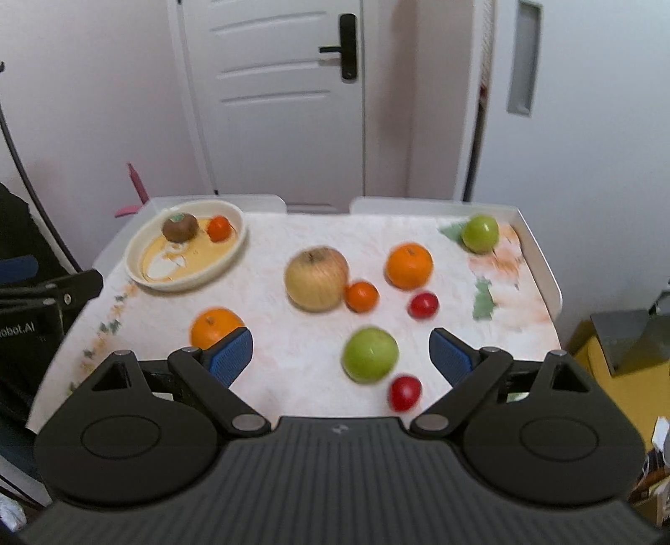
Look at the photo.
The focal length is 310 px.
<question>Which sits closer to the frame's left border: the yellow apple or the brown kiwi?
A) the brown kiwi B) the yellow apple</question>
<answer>A)</answer>
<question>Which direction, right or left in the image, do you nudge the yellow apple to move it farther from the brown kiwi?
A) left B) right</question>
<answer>B)</answer>
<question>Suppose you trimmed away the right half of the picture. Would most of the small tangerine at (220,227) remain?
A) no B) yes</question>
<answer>B)</answer>
